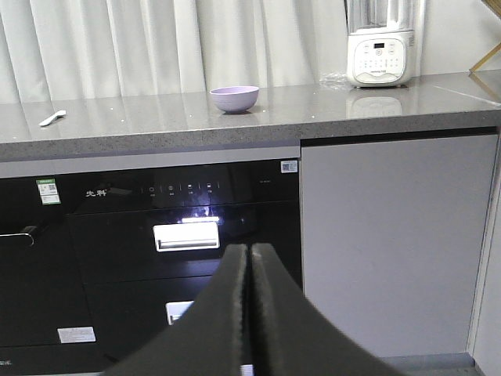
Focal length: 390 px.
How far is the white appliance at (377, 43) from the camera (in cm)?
114.0
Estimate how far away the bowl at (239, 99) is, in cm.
101.0
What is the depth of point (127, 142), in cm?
90.3
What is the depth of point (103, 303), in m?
1.09
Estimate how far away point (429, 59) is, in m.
1.46
